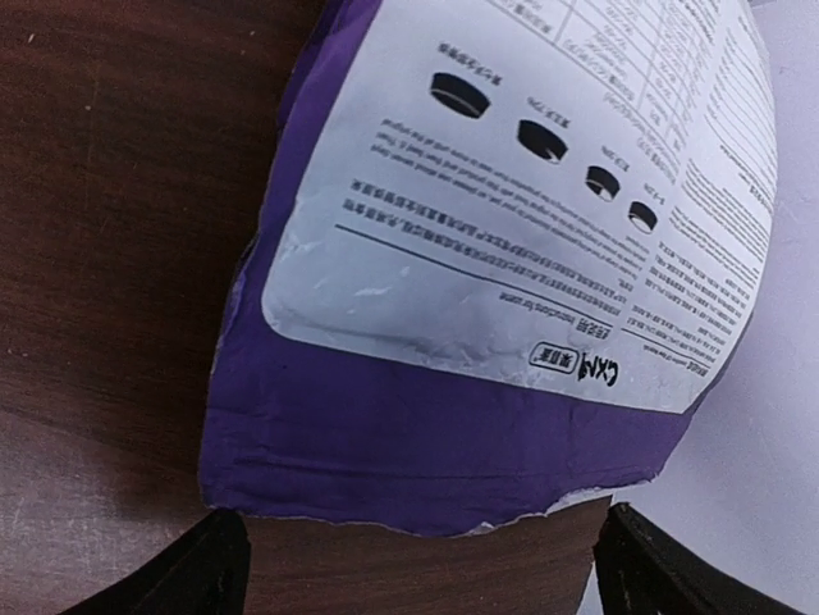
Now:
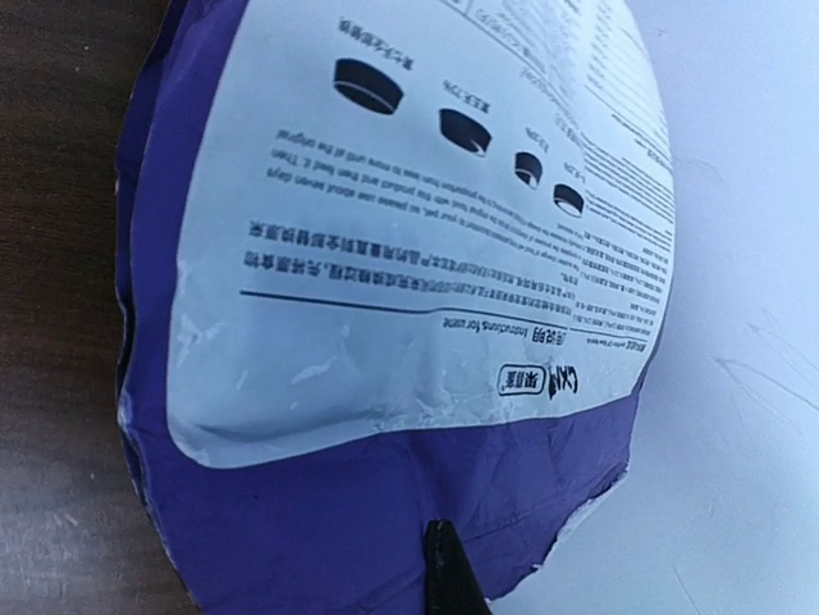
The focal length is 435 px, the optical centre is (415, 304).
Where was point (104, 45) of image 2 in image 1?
[270, 31]
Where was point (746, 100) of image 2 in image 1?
out of view
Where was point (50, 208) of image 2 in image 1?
[205, 188]
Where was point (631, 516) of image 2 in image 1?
[743, 569]
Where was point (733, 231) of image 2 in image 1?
out of view
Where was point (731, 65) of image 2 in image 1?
out of view
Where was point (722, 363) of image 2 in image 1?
out of view
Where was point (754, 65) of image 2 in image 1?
out of view
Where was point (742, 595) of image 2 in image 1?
out of view
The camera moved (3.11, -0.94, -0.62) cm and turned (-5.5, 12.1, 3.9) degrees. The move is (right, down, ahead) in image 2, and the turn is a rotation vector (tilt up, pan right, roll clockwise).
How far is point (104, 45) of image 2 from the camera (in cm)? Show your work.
Same point in image 1: (270, 31)
Lens distortion: too large to triangulate
Depth by eye ≈ 11.3 cm
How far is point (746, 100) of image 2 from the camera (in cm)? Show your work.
Same point in image 1: out of view, so can't triangulate
Depth by eye ≈ 23.9 cm
